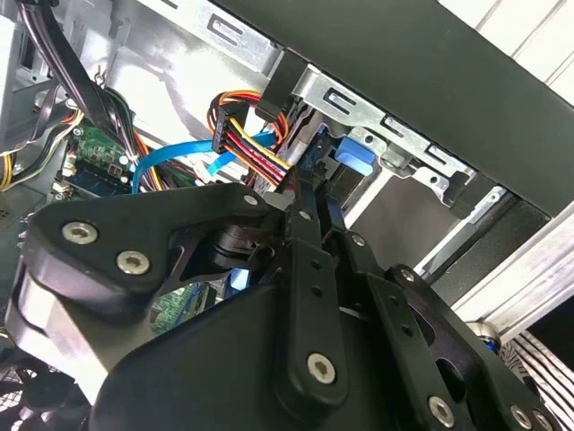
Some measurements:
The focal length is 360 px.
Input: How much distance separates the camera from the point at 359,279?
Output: 10 cm
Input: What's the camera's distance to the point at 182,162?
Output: 27 cm
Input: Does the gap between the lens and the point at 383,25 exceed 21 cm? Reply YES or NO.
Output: NO
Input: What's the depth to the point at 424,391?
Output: 7 cm
